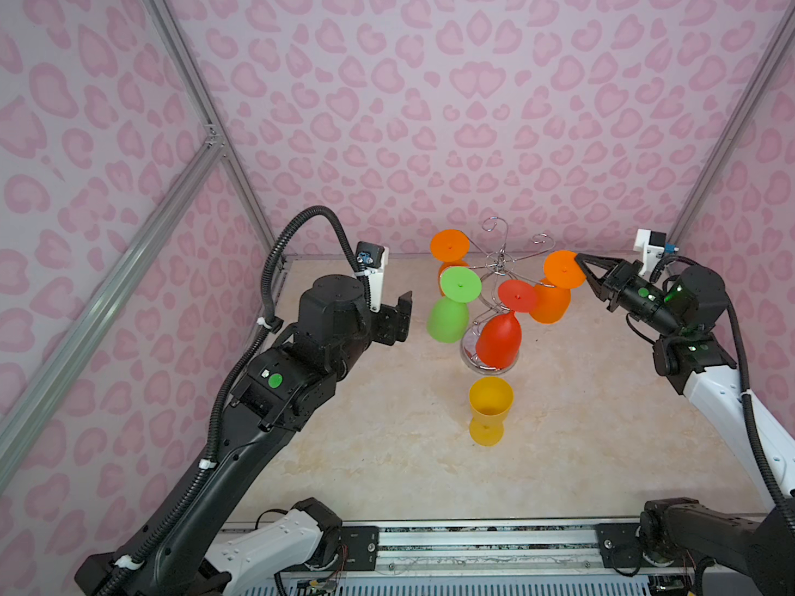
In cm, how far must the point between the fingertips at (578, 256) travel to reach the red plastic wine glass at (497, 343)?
21.6
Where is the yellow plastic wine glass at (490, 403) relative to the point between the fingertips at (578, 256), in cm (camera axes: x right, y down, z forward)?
-14.1, 29.5, 13.2
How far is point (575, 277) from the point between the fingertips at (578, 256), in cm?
4.1
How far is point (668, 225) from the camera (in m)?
1.189
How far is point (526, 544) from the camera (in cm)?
76.4
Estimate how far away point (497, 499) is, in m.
0.807
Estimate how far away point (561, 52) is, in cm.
84.7
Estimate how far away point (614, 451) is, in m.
0.867
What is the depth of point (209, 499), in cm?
38.8
